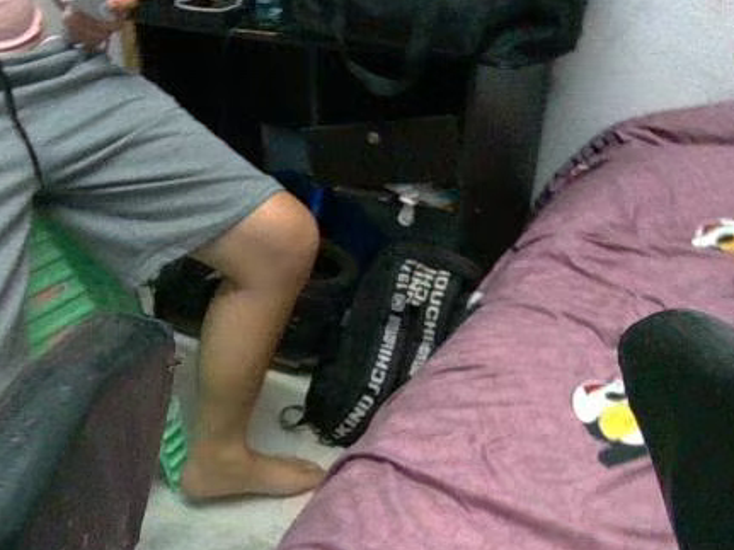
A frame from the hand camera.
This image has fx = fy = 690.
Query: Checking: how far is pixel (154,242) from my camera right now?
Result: Approx. 33.4 in
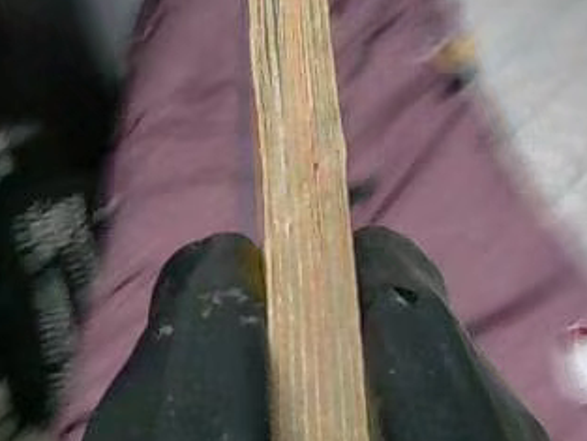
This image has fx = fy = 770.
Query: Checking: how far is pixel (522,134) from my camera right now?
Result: Approx. 31.1 in
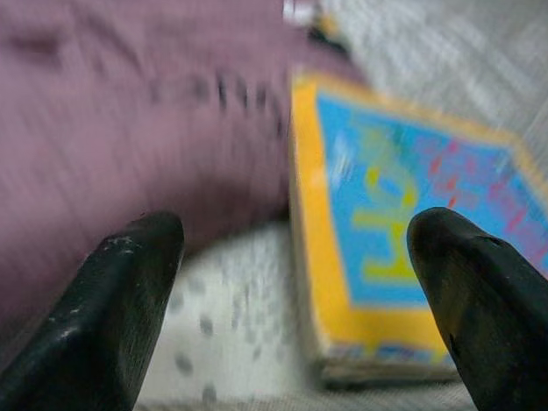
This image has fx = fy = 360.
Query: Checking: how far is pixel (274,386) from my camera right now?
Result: Approx. 5.4 in
